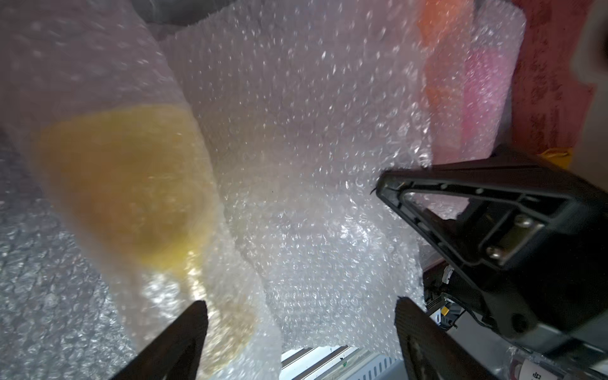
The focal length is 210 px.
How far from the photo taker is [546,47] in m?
0.44

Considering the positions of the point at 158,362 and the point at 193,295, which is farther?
the point at 193,295

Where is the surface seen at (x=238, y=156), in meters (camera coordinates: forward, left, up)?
(0.151, 0.045, 0.021)

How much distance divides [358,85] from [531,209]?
0.330 feet

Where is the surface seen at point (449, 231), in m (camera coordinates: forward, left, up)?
(0.132, -0.092, -0.025)

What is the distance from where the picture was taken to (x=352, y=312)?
172mm

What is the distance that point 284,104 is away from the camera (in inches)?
5.25

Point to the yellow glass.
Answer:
(132, 184)

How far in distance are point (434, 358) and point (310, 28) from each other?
0.15m

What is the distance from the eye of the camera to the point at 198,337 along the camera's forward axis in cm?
8.7

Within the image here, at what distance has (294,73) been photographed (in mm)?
126

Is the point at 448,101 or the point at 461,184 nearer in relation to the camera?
the point at 461,184

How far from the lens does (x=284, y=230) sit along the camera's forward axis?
157 millimetres

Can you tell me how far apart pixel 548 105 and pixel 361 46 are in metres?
0.61

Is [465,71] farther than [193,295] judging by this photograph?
Yes

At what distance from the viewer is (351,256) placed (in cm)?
15.4

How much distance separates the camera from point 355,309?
0.17 m

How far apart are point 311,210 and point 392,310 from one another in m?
0.10
